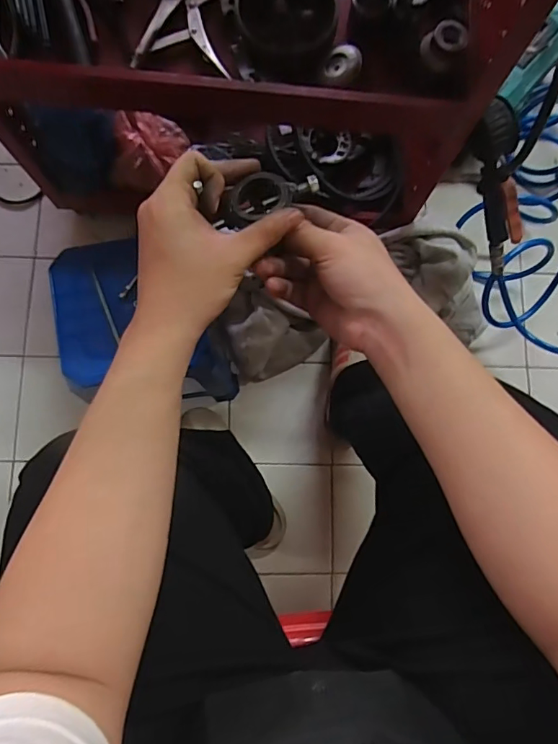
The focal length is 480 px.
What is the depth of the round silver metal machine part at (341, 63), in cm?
63.5
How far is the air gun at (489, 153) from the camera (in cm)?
71.0
